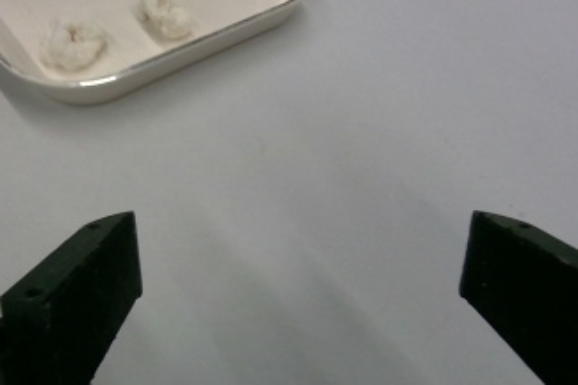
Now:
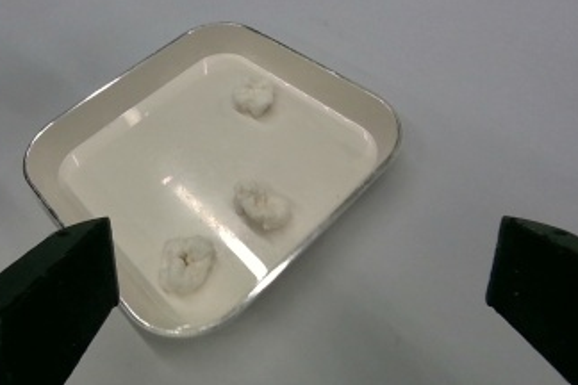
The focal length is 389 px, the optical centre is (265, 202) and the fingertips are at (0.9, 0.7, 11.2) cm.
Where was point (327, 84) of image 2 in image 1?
out of view
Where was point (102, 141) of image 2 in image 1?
out of view
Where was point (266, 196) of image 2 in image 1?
[170, 5]
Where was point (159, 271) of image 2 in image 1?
[41, 41]
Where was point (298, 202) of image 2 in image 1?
[201, 23]
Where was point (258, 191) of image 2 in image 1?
out of view
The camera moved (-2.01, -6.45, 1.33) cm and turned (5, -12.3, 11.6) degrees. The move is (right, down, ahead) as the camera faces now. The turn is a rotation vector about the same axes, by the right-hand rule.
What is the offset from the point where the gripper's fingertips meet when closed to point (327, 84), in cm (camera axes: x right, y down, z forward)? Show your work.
In image 1: out of view, so can't triangulate
Depth by eye ≈ 20.6 cm
Right of the camera = (x − centre x) × depth ÷ focal length = (327 − 265) × 20.6 ÷ 389 = 3.3 cm
Down from the camera = (y − centre y) × depth ÷ focal length = (84 − 202) × 20.6 ÷ 389 = -6.2 cm
From the fingertips = (right, down, depth) − fingertips = (3.3, -6.2, 20.6) − (0.9, 0.7, 11.2) = (2.4, -6.9, 9.4) cm
Between the fingers? no
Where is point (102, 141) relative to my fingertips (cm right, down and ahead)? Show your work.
In image 1: out of view, so can't triangulate
Depth by eye ≈ 22.0 cm
Right of the camera = (x − centre x) × depth ÷ focal length = (102 − 265) × 22.0 ÷ 389 = -9.2 cm
Down from the camera = (y − centre y) × depth ÷ focal length = (141 − 202) × 22.0 ÷ 389 = -3.4 cm
From the fingertips = (right, down, depth) − fingertips = (-9.2, -3.4, 22.0) − (0.9, 0.7, 11.2) = (-10.1, -4.1, 10.8) cm
Between the fingers? no
